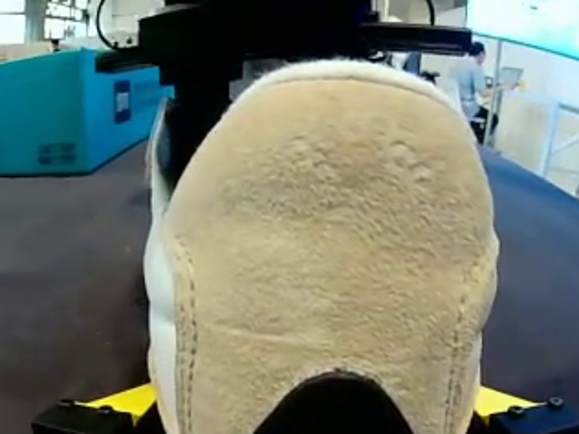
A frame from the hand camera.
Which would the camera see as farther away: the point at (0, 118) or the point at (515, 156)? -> the point at (515, 156)
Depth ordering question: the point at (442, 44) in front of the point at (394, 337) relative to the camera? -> no
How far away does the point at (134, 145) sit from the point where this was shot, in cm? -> approximately 52.6 centimetres
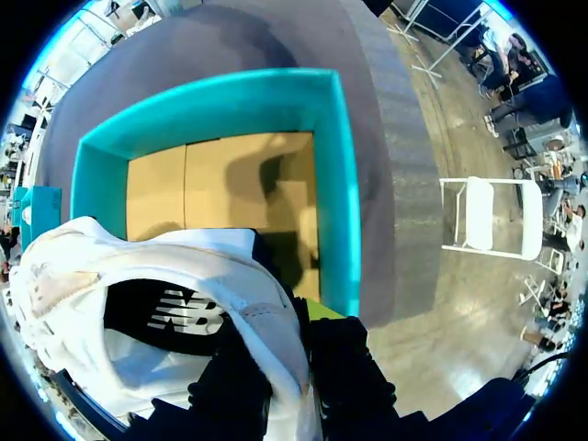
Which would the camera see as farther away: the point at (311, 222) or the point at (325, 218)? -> the point at (311, 222)
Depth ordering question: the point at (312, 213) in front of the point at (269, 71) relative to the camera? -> no
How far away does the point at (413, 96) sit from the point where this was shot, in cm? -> approximately 29.1 centimetres
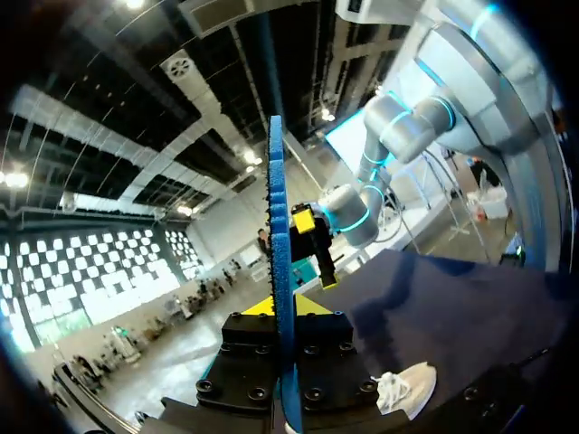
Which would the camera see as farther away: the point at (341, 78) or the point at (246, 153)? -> the point at (246, 153)
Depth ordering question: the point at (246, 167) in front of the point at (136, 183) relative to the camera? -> no
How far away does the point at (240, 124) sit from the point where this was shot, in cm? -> approximately 653.2 centimetres
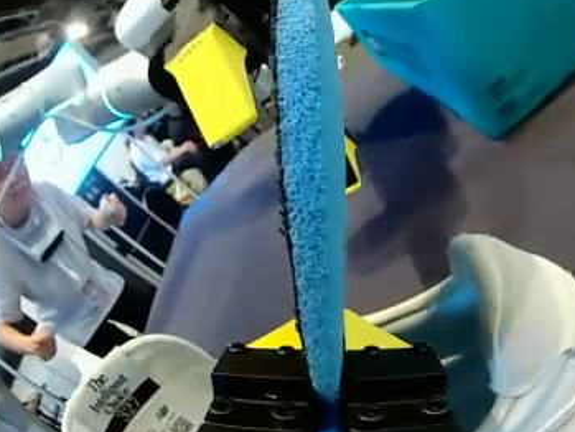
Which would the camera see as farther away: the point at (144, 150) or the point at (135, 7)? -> the point at (144, 150)
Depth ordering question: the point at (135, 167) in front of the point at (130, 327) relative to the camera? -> no
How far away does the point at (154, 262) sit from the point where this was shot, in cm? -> approximately 286.1 centimetres
